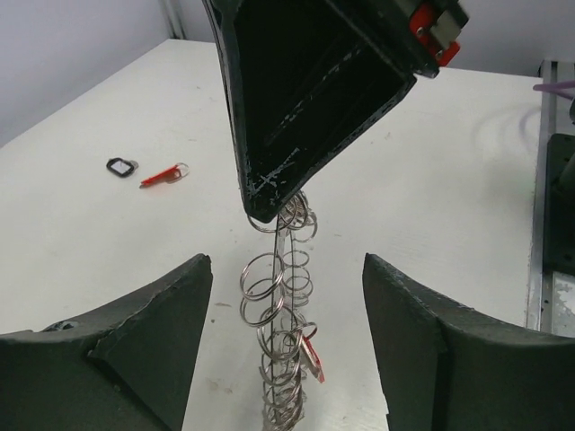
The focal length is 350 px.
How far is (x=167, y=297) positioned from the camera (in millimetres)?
96

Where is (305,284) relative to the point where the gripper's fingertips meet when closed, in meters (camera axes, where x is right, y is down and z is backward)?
(0.016, 0.041, -0.168)

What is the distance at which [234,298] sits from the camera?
315 millimetres

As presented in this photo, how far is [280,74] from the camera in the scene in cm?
11.4

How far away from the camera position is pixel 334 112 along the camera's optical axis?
123 mm

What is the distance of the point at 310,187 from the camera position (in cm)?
40.0

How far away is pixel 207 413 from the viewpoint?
25.4 cm

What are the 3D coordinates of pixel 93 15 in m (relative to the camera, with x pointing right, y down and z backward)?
(-0.343, -0.360, -0.616)

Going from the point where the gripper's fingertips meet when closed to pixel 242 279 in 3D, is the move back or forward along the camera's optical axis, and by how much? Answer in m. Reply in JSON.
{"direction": "forward", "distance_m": 0.175}

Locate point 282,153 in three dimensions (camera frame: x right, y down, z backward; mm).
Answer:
(-2, -25, -133)

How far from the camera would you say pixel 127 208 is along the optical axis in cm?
40.6

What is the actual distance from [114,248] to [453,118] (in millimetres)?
439

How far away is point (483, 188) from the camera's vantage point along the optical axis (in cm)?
37.2

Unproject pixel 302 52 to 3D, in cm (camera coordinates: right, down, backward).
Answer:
(0.5, -5.2, -11.0)

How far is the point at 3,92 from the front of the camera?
52.4 centimetres

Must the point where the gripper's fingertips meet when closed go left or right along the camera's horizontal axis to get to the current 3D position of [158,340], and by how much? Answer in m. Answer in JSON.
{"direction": "left", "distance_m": 0.033}

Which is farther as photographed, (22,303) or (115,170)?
(115,170)

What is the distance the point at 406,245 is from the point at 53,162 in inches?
18.63

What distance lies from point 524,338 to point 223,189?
0.372 meters

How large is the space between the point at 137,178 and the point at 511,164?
444 mm

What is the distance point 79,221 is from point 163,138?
162 mm

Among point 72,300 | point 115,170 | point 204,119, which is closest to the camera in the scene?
point 72,300

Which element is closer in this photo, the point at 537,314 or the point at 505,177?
the point at 537,314

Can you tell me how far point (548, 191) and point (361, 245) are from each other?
0.663 ft

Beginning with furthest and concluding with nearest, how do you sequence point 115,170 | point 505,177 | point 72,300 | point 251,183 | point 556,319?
point 115,170 > point 505,177 > point 72,300 > point 556,319 > point 251,183

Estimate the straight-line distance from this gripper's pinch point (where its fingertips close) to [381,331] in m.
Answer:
0.048
